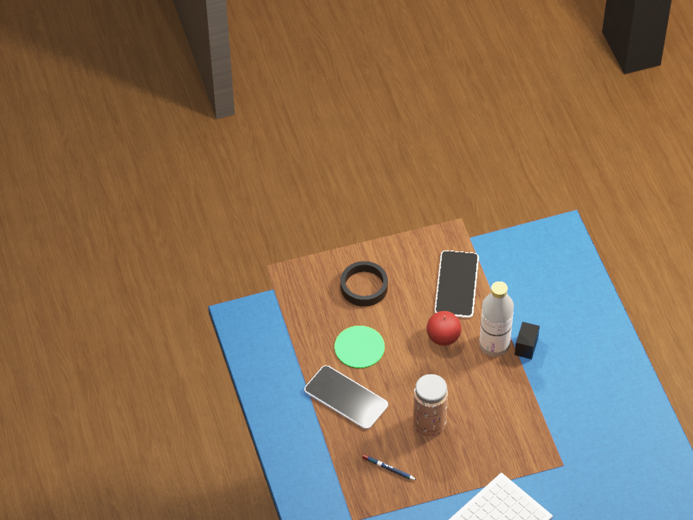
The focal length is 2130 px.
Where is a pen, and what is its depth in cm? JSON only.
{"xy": [388, 467], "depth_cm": 399.3}
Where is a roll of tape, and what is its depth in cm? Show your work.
Pixel: (364, 268)
Endpoints: (340, 283), (387, 283)
Size in the image = 387 − 340 = 47 px
True size ≈ 9.3 cm
Distance = focal length × true size ÷ size in the image = 2130 × 9.3 ÷ 47 = 421.5 cm
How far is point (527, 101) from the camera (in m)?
5.63
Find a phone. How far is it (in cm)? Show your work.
Pixel: (456, 283)
Endpoints: (437, 282), (475, 286)
Size in the image = √((475 − 437)² + (286 − 282)²) = 38 px
True size ≈ 7.6 cm
Distance = focal length × true size ÷ size in the image = 2130 × 7.6 ÷ 38 = 426.0 cm
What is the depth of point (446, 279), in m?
4.25
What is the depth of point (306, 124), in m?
5.58
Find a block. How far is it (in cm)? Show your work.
Pixel: (527, 340)
Endpoints: (522, 356), (532, 324)
Size in the image = √((532 − 522)² + (356 − 324)²) = 34 px
True size ≈ 6.6 cm
Distance = focal length × true size ÷ size in the image = 2130 × 6.6 ÷ 34 = 413.5 cm
